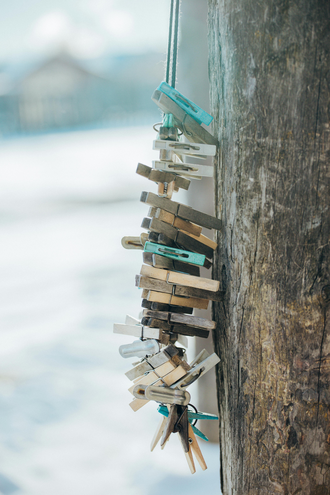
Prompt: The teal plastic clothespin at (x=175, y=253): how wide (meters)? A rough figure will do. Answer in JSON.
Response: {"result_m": 0.01}

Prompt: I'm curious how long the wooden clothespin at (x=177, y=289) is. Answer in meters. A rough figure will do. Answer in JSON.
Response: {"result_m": 0.08}

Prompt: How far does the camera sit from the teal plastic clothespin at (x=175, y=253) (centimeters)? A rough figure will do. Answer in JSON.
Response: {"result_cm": 42}

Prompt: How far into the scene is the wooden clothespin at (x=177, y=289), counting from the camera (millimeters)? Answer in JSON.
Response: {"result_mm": 422}

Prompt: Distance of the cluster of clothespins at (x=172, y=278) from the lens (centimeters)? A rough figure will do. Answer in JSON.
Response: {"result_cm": 42}

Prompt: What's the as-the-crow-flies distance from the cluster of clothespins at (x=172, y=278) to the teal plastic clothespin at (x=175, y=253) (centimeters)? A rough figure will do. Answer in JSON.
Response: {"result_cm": 2}

